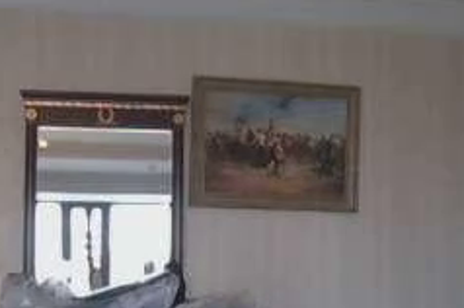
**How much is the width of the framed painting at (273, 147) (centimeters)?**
About 80 centimetres, judging by the image.

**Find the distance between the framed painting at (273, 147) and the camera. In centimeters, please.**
About 367 centimetres.

